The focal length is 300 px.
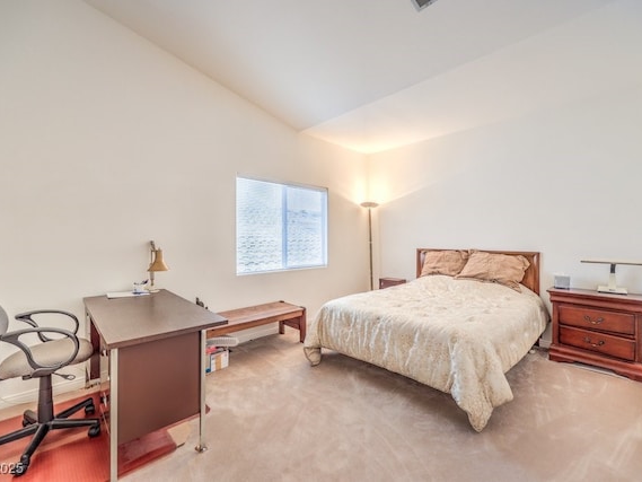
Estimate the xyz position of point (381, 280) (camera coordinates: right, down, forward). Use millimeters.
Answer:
(965, 625, 4779)

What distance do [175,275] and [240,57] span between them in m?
2.20

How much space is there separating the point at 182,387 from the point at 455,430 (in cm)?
165

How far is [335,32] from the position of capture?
94.4 inches

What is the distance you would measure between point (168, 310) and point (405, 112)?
10.4 feet

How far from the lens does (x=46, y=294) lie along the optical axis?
91.7 inches

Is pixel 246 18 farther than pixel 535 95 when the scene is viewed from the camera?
No

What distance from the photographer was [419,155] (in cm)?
443

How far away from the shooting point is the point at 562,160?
3180 mm

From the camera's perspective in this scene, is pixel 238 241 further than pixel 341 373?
Yes

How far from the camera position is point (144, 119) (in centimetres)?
280

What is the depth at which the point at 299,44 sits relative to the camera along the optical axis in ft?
8.46

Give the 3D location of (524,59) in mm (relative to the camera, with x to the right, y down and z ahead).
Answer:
(1652, -1478, 2458)

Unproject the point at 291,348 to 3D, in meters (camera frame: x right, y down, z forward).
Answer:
(-0.32, 1.18, 3.32)

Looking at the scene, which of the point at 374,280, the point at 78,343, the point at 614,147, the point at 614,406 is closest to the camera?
the point at 78,343

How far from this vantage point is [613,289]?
2739 mm

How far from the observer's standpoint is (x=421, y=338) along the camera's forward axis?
218 cm

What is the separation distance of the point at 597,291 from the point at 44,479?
14.0ft

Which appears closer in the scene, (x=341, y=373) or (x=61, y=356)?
(x=61, y=356)

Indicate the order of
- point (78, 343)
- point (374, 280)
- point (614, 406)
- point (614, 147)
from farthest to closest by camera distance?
point (374, 280)
point (614, 147)
point (614, 406)
point (78, 343)

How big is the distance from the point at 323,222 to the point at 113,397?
337 centimetres

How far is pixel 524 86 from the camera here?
9.39ft

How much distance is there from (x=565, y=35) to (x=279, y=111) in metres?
2.71
